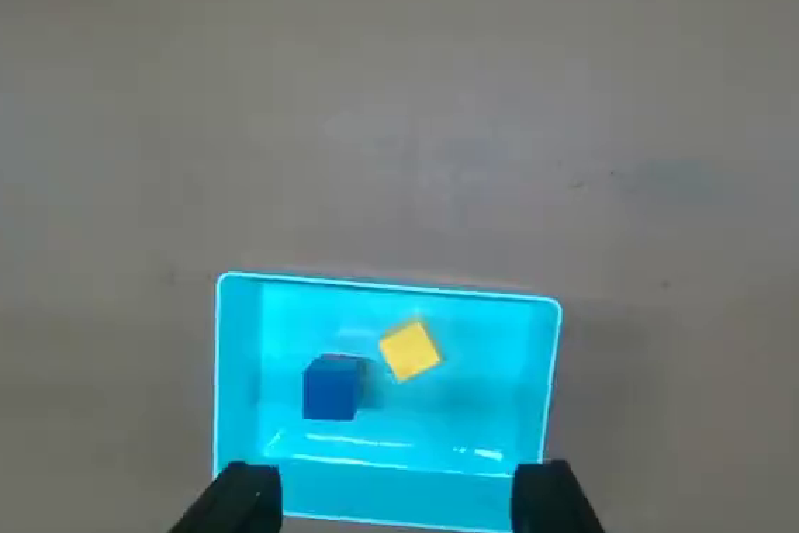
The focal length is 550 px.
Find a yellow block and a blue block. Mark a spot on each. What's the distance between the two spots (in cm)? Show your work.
Yellow block: at (410, 350), depth ≈ 55.9 cm
Blue block: at (329, 390), depth ≈ 51.7 cm
Offset in the image plane ≈ 8.1 cm
Depth offset = 55.9 − 51.7 = 4.2 cm
Straight-line distance = √(offset in the image plane² + depth offset²) = √(8.1² + 4.2²) = 9.1 cm
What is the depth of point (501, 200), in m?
0.582
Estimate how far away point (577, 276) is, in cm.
59.3
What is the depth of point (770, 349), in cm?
60.2
